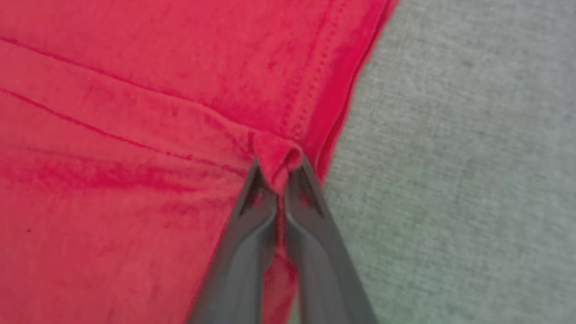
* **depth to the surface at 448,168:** 10cm
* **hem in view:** yep
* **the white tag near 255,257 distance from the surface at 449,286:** not in the image
